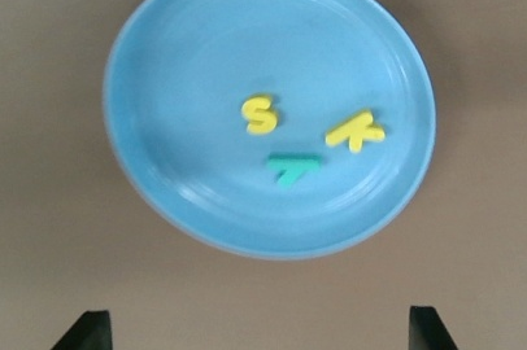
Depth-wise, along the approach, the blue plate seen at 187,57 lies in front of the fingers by 14.6 cm.
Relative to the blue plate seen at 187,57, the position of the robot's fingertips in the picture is lower.
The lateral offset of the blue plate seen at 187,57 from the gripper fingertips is 5.4 cm left.
